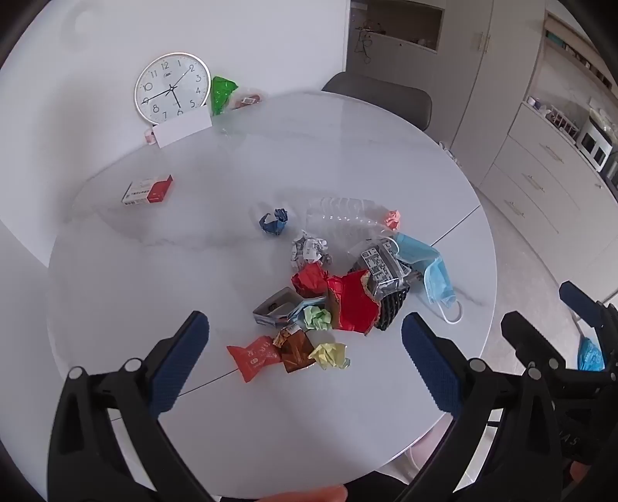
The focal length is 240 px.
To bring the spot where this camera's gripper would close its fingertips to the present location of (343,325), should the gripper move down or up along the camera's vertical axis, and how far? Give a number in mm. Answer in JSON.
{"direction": "down", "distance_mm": 70}

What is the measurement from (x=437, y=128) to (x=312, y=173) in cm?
187.0

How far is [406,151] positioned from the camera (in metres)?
0.59

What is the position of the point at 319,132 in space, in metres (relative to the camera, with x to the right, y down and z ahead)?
(0.042, -0.350, 0.632)

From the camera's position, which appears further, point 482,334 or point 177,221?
point 177,221

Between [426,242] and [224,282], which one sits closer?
[224,282]

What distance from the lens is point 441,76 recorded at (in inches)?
51.40

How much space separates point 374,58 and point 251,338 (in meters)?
2.61

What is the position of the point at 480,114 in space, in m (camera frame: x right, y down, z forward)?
(1.357, -1.059, 1.224)

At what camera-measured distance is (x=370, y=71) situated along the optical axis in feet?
6.11

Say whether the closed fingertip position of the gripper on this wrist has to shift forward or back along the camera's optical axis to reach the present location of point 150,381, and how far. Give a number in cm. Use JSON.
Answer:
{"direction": "back", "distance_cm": 7.2}

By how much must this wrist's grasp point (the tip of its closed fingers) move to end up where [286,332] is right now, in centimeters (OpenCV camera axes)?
(-2.5, 7.6, 18.4)

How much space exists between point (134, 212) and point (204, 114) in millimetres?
390

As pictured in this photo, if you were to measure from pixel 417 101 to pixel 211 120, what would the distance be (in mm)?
798

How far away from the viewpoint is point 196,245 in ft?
1.38

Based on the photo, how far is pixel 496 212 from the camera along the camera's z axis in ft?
4.96

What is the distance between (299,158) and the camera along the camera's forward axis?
1.833ft

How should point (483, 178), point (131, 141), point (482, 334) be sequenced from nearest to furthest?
point (482, 334), point (131, 141), point (483, 178)

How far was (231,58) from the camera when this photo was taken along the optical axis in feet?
1.92

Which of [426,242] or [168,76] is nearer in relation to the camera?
[426,242]

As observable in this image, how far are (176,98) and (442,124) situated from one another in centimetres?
201.3

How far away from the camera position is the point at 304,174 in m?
0.52

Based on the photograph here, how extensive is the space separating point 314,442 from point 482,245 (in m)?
0.50

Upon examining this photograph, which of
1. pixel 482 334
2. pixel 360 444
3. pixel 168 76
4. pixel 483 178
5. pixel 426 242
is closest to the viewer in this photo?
pixel 360 444

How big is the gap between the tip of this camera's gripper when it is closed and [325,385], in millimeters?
225

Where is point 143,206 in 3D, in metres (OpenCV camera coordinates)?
(-0.398, -0.114, 0.481)

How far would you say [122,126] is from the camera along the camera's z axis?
1.744 feet
